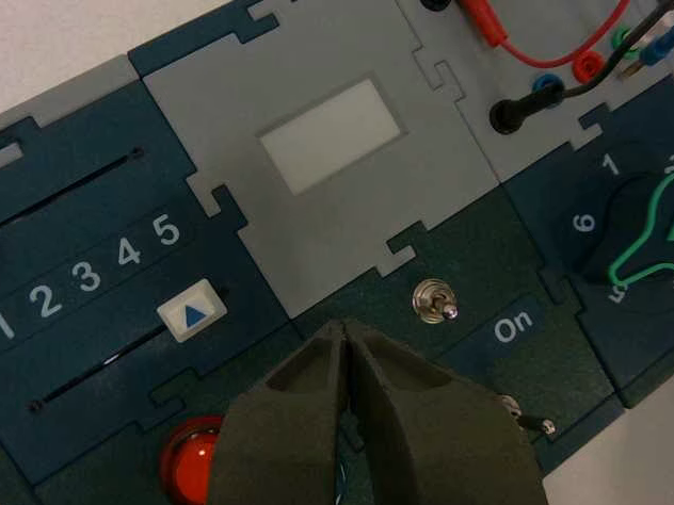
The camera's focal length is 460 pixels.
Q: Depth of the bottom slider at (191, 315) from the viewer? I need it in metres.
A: I'd estimate 0.143 m.
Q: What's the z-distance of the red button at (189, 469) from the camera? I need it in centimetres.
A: It's about 14.7 cm away.
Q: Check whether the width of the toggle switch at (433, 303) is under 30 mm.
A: yes
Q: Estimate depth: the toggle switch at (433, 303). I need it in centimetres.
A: Around 17.2 cm.
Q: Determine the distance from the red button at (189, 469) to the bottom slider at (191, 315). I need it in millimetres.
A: Just about 50 mm.
